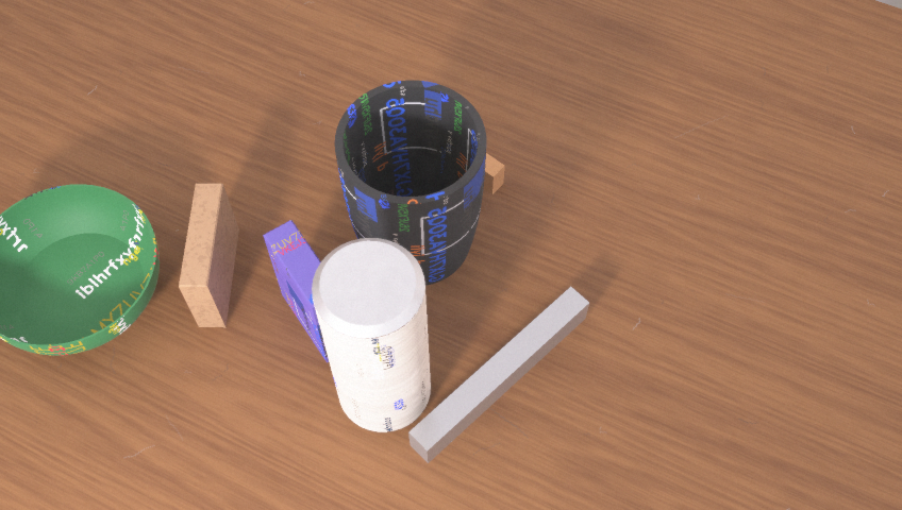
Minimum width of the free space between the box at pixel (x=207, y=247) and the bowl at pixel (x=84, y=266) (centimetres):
2.0
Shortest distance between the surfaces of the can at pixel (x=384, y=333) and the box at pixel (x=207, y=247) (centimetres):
7.8
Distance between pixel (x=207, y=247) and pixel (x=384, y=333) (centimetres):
16.0
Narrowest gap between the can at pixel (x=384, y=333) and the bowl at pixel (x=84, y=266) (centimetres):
11.6
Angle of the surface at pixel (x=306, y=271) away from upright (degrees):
90
